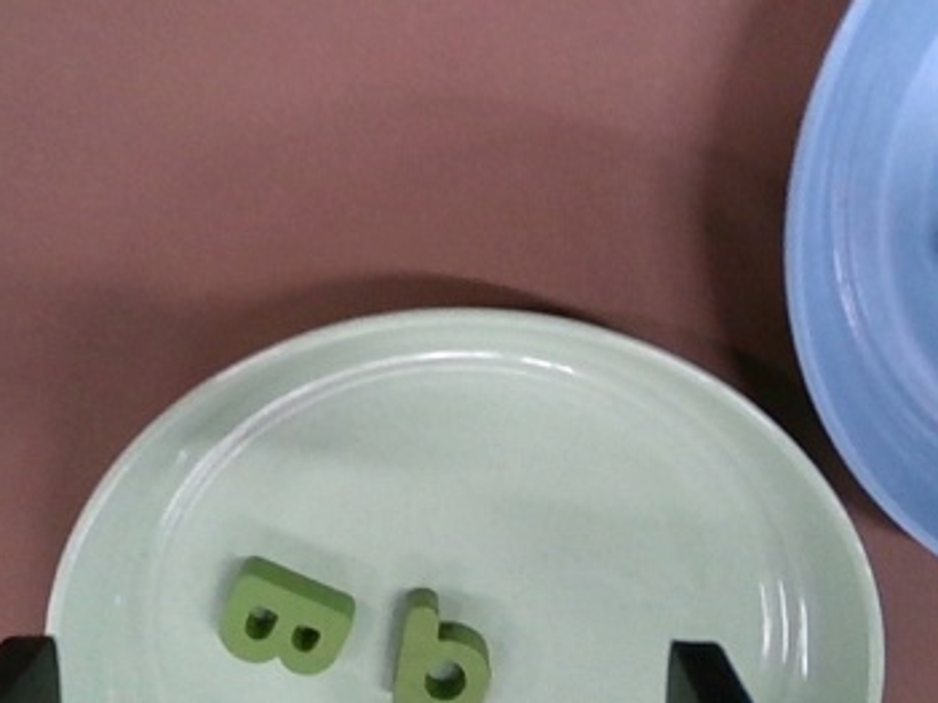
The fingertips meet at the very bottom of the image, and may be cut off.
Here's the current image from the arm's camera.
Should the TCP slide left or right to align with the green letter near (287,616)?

Left.

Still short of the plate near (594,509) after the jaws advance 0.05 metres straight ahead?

Yes.

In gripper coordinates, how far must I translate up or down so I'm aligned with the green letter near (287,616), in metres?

0.02 metres down.

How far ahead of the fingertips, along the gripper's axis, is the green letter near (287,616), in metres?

0.09 metres.

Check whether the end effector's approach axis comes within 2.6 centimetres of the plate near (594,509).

No.

